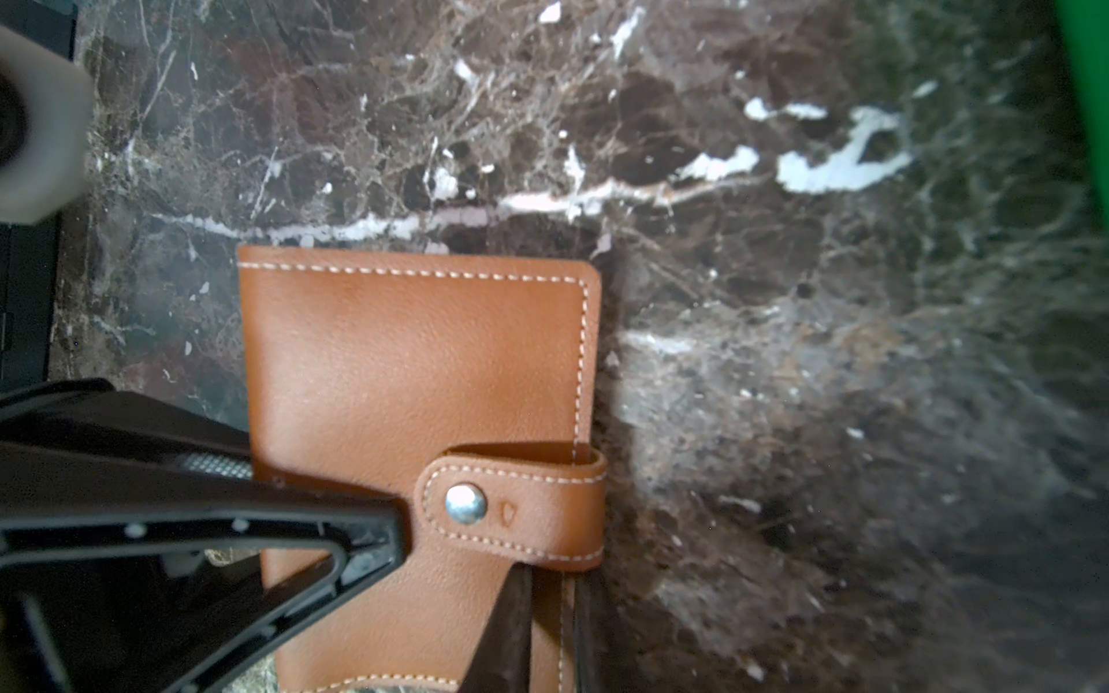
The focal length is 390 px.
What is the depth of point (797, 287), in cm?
7.9
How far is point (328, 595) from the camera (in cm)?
9.0
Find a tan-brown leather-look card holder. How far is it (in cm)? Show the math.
Pixel: (421, 364)
Opposite edges: (256, 470), (605, 470)
Size in pixels = 605 - 256 = 349 px
True size ≈ 7.9 cm
Depth = focal length × true size / size in pixels = 390 × 7.9 / 349 = 8.8 cm
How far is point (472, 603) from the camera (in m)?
0.095
